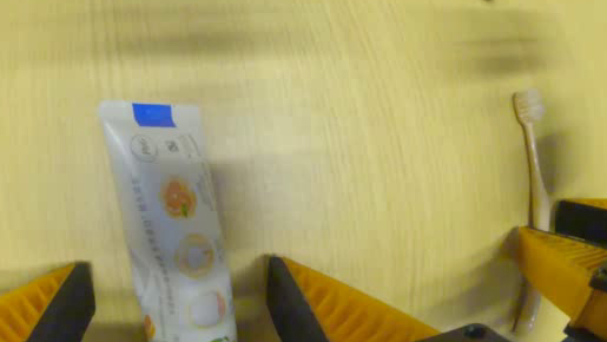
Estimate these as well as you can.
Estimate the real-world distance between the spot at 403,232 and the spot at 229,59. ~0.127 meters
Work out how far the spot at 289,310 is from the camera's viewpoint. The spot at 289,310 sits about 0.129 meters away.
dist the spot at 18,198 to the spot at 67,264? I get 0.039 meters.
